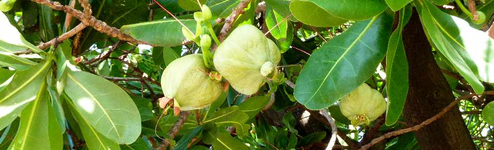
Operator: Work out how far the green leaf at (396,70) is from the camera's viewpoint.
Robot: 1157 millimeters.
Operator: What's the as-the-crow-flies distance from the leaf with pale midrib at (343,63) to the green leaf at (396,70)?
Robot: 89 millimeters.
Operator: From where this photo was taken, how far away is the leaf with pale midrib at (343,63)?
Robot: 1135 millimeters.
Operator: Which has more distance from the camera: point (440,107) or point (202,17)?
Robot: Point (440,107).
